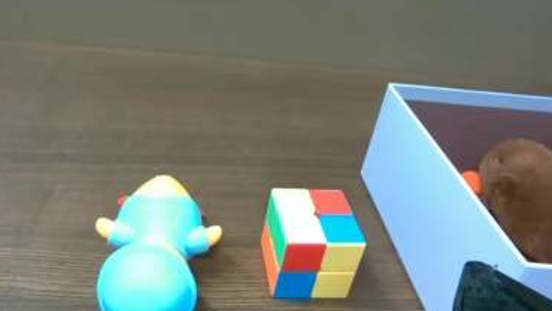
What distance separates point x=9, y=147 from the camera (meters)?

0.388 meters

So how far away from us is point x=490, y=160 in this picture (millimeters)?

394 millimeters

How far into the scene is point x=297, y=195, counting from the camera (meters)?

0.324 meters

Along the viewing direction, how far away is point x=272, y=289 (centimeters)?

31.2 centimeters

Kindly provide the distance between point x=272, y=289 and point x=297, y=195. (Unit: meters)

0.061 meters

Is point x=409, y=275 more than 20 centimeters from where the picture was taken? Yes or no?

Yes

